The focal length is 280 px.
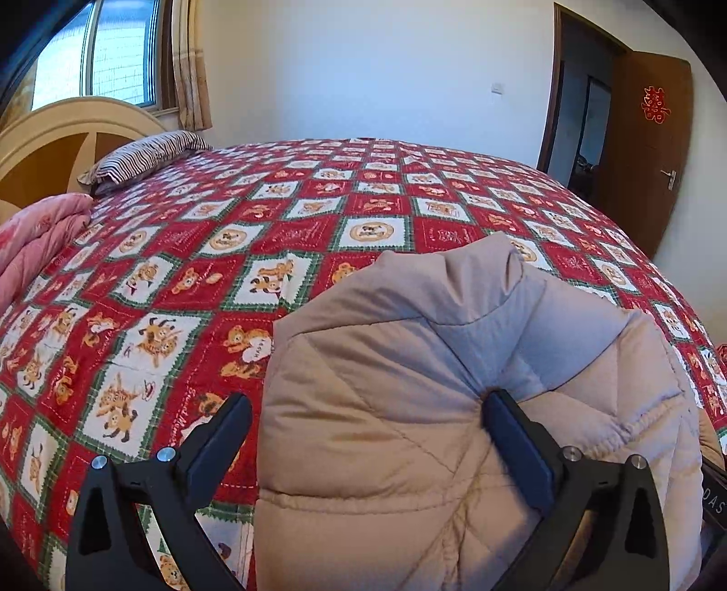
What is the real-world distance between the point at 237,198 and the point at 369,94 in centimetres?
151.5

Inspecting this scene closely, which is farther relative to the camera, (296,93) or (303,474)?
(296,93)

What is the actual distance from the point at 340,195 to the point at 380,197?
66 millimetres

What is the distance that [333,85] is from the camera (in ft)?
4.261

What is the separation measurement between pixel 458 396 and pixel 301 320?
7.2cm

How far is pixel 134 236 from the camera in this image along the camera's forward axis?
33.5 cm

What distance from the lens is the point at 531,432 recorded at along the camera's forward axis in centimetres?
7.6

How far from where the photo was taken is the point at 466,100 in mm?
1351

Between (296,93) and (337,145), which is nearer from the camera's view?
(337,145)

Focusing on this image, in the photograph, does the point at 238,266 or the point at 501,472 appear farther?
the point at 238,266

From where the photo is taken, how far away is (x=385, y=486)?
0.268 feet

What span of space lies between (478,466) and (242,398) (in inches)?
3.78

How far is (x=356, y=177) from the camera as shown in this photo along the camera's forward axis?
1.700 ft

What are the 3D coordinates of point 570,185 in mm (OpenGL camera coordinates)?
(2608, 1644, -2580)

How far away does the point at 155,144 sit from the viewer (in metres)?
0.703

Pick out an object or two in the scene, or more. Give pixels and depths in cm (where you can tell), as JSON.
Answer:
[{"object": "folded pink blanket", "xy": [37, 241]}, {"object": "brown door", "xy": [650, 137]}, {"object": "wooden headboard", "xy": [55, 132]}, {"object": "puffy beige quilted jacket", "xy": [455, 309], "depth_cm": 10.7}, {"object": "striped pillow", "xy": [146, 152]}]

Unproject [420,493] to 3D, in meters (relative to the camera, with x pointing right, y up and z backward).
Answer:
(0.019, -0.062, -0.081)

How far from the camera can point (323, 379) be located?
10.2cm
